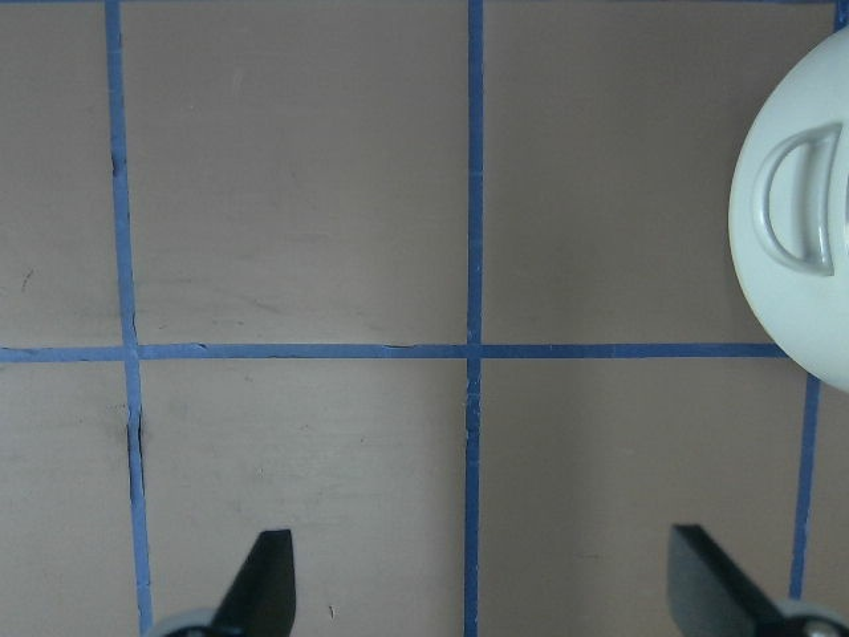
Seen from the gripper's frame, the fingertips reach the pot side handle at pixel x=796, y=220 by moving 0.18 m to the right, 0.09 m up and 0.16 m forward.
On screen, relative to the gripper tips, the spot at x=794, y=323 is higher.
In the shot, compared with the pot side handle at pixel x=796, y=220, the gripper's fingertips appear lower.
